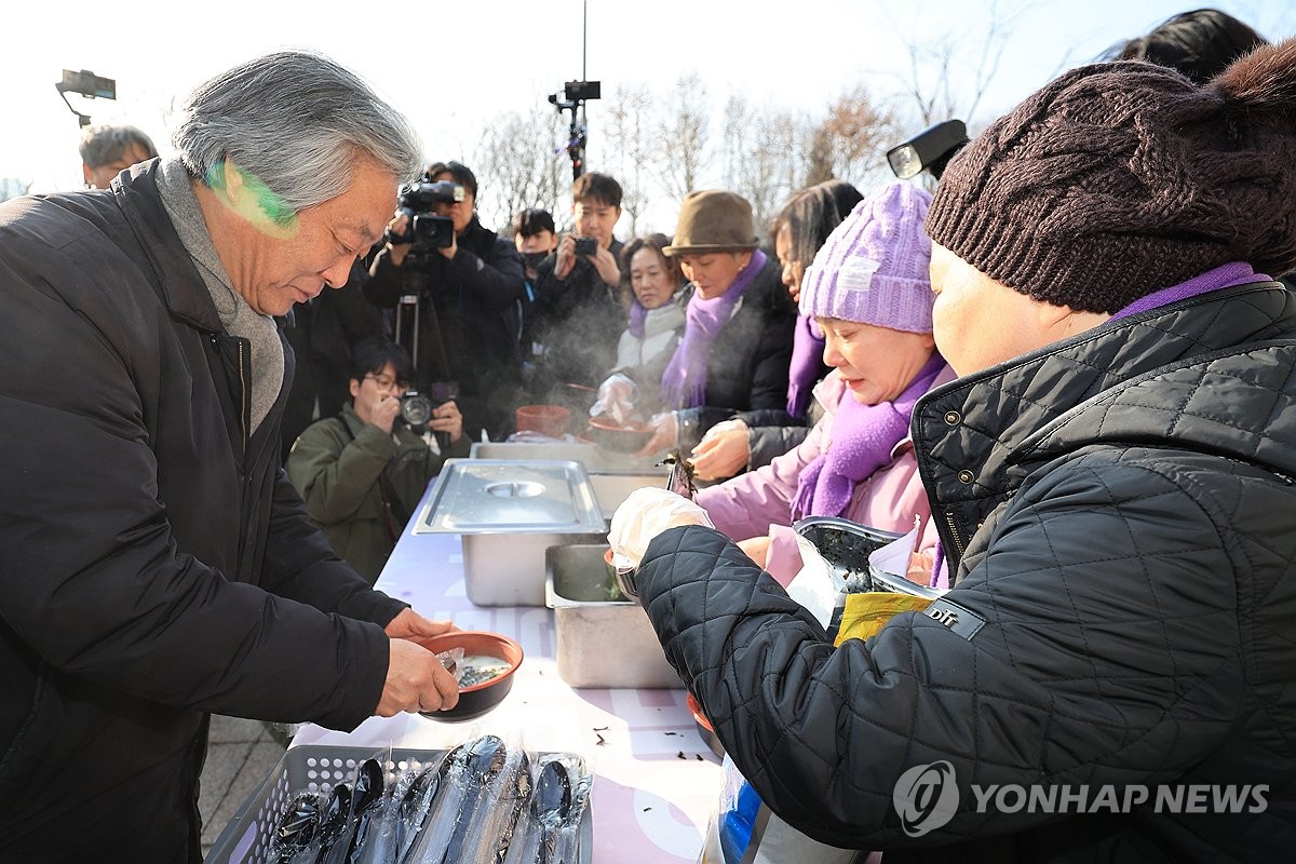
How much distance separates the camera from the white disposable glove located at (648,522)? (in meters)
0.909 meters
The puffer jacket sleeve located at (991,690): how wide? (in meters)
0.218 meters
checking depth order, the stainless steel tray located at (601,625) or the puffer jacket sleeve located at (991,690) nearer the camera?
the puffer jacket sleeve
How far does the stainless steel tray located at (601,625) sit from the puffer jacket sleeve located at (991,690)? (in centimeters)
67.4 centimeters
